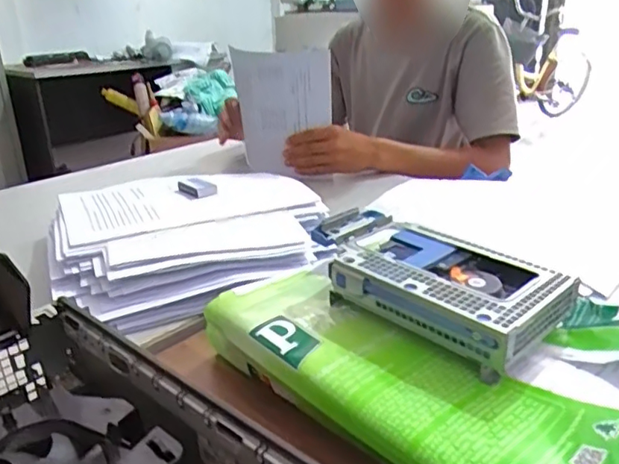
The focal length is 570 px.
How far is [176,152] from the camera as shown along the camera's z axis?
1.248 meters

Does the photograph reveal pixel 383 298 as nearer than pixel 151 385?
No

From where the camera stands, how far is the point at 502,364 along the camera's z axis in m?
0.376

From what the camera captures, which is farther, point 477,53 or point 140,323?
point 477,53

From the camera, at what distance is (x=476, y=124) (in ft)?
3.799

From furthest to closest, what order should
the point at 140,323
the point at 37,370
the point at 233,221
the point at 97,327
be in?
the point at 233,221 > the point at 140,323 > the point at 37,370 > the point at 97,327

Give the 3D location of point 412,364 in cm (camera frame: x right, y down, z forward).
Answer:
(7.4, 9.6, 41.2)

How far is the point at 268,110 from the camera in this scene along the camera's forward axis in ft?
3.614

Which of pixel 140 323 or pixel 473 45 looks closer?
pixel 140 323

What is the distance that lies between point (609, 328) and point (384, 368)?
0.176 metres

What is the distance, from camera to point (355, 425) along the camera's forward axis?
0.372 metres

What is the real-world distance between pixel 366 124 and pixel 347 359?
3.172ft

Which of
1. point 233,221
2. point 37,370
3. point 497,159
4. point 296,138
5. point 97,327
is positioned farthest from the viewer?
point 497,159

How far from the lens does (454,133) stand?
1223mm

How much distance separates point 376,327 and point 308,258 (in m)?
0.216

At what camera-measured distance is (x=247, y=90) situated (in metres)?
1.155

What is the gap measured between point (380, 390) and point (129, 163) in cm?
100.3

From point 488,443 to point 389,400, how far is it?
0.222ft

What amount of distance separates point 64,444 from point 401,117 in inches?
41.52

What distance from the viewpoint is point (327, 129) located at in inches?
39.40

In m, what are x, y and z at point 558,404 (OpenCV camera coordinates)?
(0.159, 0.110, 0.363)

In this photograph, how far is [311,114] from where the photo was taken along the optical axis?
3.362 ft

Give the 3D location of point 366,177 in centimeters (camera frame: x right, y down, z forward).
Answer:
(10.3, -9.9, 103.0)
